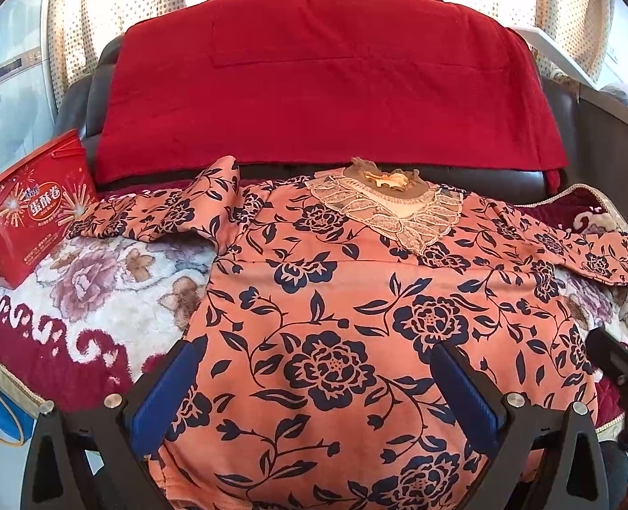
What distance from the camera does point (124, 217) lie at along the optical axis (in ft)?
1.19

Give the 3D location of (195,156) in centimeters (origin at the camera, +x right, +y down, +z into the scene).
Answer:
(-25.2, -21.2, 51.8)

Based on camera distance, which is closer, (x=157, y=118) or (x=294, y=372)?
(x=294, y=372)

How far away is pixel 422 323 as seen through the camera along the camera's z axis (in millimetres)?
230

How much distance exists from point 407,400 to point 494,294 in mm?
158

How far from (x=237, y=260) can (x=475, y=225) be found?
35.2cm

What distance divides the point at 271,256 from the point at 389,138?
34.7cm

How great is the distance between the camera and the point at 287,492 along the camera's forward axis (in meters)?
0.15

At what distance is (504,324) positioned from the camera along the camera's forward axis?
227 millimetres

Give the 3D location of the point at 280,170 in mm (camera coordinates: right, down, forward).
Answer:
(-67, -171, 530)

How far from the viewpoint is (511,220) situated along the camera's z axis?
39.0 cm

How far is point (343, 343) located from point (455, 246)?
0.21m

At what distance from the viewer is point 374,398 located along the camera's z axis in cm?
19.0

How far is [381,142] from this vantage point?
49.4 cm

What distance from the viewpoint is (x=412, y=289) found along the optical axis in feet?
0.82

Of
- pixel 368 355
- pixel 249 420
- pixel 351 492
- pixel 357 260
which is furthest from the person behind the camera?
pixel 357 260

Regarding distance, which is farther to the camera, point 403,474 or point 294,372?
point 294,372

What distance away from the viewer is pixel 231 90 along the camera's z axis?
48.9cm

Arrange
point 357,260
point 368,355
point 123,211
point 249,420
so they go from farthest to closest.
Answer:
point 123,211, point 357,260, point 368,355, point 249,420

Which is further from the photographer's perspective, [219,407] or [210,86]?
[210,86]

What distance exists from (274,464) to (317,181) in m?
0.41

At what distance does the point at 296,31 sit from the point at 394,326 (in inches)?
24.16

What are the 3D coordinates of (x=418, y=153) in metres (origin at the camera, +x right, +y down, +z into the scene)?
(0.210, -0.204, 0.491)
